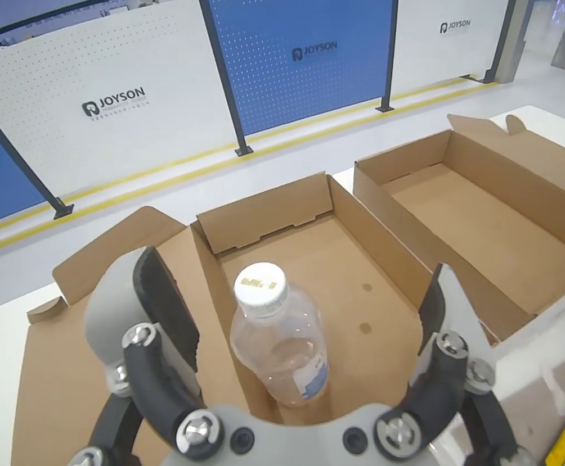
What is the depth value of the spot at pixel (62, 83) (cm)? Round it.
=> 172 centimeters
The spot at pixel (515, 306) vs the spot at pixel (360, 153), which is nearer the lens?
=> The spot at pixel (515, 306)
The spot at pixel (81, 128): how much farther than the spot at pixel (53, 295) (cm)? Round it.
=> 150 centimeters
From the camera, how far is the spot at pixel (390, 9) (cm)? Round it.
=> 212 centimeters
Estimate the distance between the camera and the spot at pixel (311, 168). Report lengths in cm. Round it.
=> 204 centimeters
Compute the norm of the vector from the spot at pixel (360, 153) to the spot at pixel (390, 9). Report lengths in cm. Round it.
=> 121 centimeters
